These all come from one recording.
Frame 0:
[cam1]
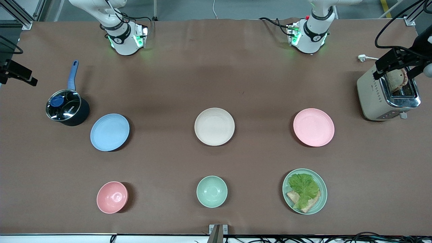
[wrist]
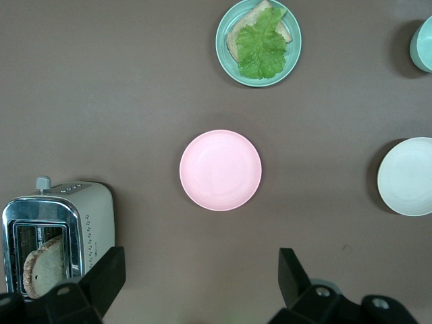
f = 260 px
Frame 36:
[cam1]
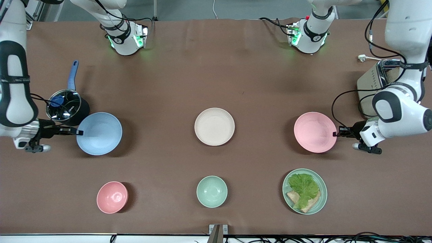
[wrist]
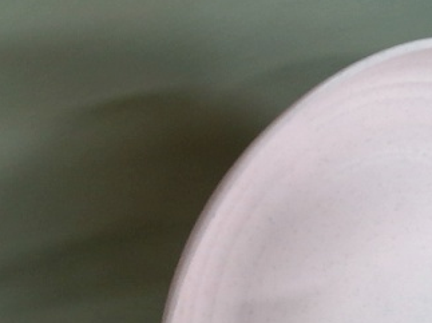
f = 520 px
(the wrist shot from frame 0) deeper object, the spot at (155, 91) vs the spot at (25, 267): The spot at (155, 91)
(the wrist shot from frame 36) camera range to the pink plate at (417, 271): 19 centimetres
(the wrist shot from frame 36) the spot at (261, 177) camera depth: 16 centimetres
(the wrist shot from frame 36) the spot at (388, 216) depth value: 18 centimetres
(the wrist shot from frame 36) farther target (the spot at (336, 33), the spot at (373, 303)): The spot at (336, 33)
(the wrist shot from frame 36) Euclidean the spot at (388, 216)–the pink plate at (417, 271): 3 centimetres
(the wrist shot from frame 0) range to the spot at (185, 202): 67 centimetres
